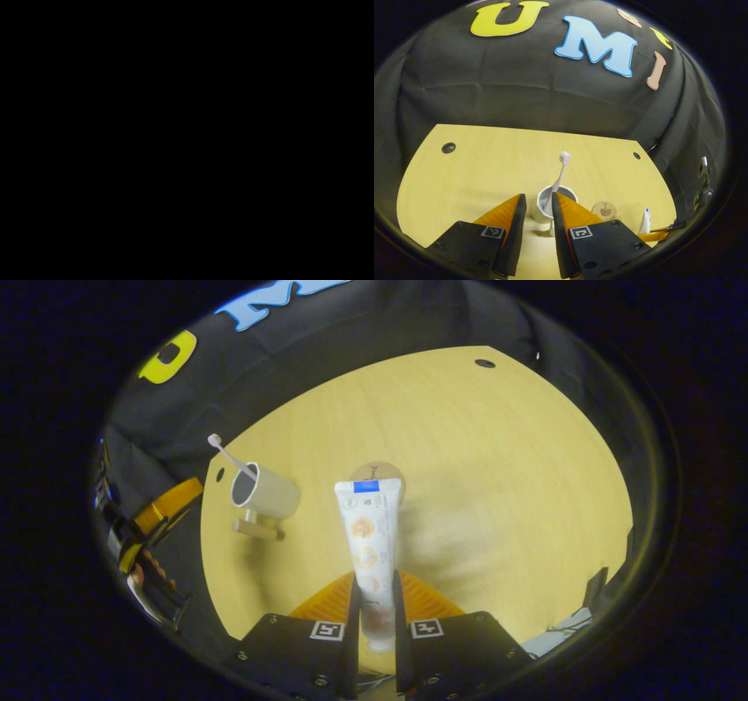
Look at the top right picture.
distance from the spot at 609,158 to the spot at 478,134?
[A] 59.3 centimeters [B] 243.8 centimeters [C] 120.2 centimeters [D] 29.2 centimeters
A
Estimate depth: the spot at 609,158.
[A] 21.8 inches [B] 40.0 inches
A
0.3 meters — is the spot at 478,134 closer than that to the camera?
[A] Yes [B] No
B
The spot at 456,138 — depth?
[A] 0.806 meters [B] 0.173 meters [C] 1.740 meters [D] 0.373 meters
D
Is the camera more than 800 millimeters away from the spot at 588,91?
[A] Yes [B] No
B
